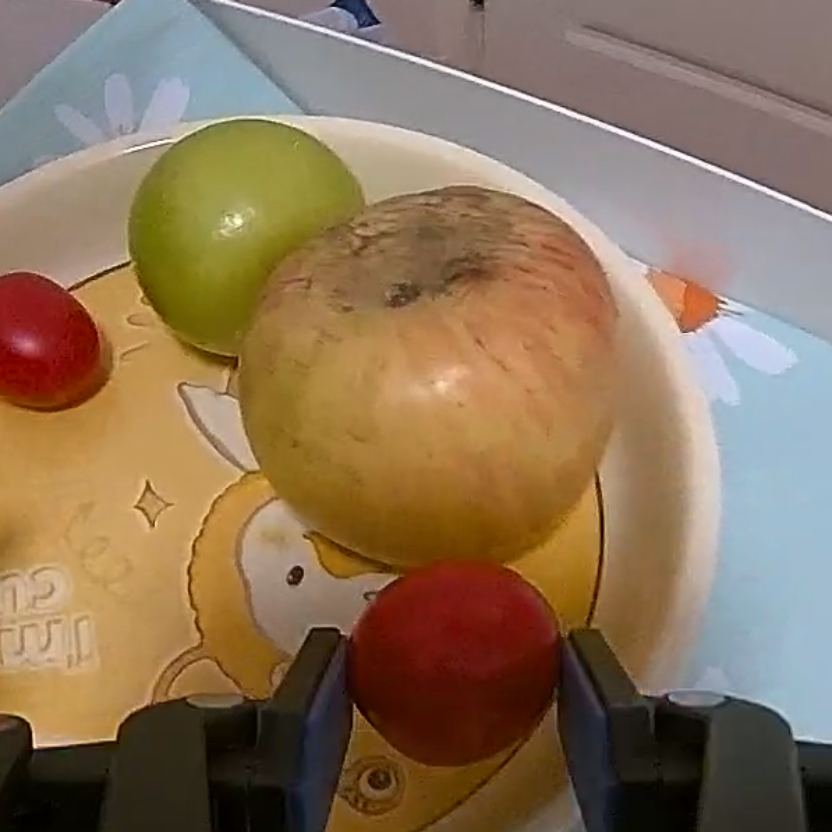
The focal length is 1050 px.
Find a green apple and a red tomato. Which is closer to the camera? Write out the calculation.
Green apple: at (234, 195), depth ≈ 21.1 cm
Red tomato: at (450, 661), depth ≈ 13.2 cm
Depths: 13.2 < 21.1
Answer: red tomato
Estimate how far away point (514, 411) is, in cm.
16.8
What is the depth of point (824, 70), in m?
1.114
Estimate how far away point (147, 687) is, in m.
0.197
